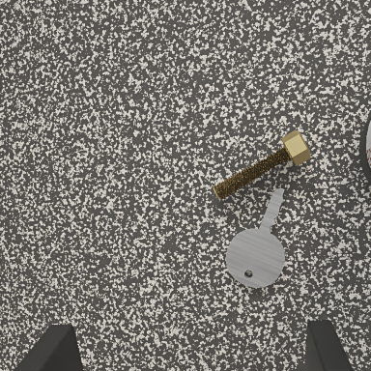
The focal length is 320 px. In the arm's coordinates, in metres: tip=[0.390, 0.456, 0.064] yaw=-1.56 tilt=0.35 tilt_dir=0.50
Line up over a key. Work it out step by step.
Key: pixel (258, 250)
Spot straight below the gripper: (223, 307)
Gap right in the picture ≈ 0.019 m
Gap up in the picture ≈ 0.029 m
Picture right, in the arm's axes = (cos(yaw), sin(yaw)) = (cos(-1.56), sin(-1.56)) = (0.011, -1.000)
Picture up, in the arm's axes = (-sin(yaw), cos(yaw)) = (1.000, 0.011)
Move = gap right · picture right + gap up · picture up = 0.019 · (0.011, -1.000) + 0.029 · (1.000, 0.011) = (0.029, -0.019) m
Goal = tip + move = (0.390, 0.456) + (0.029, -0.019) = (0.419, 0.437) m
Distance to move = √(0.029² + (-0.019)²) = 0.035 m
Lined up to begin with (within 0.02 m)? 0.035 ≥ 0.02, so no
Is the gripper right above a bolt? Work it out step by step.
Bolt: pixel (289, 151)
Spot straight below the gripper: (223, 307)
Gap right in the picture ≈ 0.034 m
Gap up in the picture ≈ 0.073 m
Picture right, in the arm's axes = (cos(yaw), sin(yaw)) = (cos(-1.56), sin(-1.56)) = (0.011, -1.000)
Picture up, in the arm's axes = (-sin(yaw), cos(yaw)) = (1.000, 0.011)
Move = gap right · picture right + gap up · picture up = 0.034 · (0.011, -1.000) + 0.073 · (1.000, 0.011) = (0.073, -0.033) m
Goal = tip + move = (0.390, 0.456) + (0.073, -0.033) = (0.463, 0.423) m
Distance to move = √(0.073² + (-0.033)²) = 0.080 m
Lined up (within 0.02 m)? 0.080 ≥ 0.02, so no
